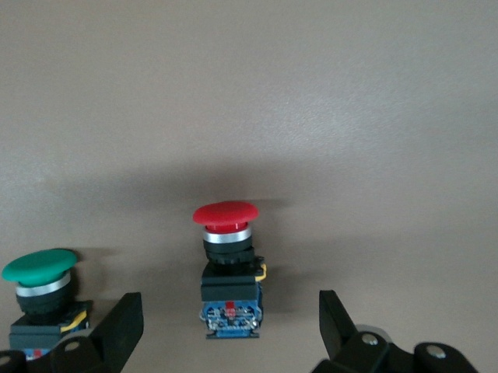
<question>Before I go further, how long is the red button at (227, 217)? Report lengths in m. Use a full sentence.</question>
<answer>The object referred to as the red button at (227, 217) is roughly 0.038 m long.</answer>
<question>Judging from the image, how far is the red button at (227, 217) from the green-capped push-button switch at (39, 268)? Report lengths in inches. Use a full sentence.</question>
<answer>The distance of the red button at (227, 217) from the green-capped push-button switch at (39, 268) is about 4.8 in.</answer>
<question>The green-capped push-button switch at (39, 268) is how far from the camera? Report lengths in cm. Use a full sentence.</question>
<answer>The camera sees the green-capped push-button switch at (39, 268) at a depth of 18.6 cm.</answer>
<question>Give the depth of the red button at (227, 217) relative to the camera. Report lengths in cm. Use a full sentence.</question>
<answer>The distance from the camera to the red button at (227, 217) is 17.8 cm.</answer>
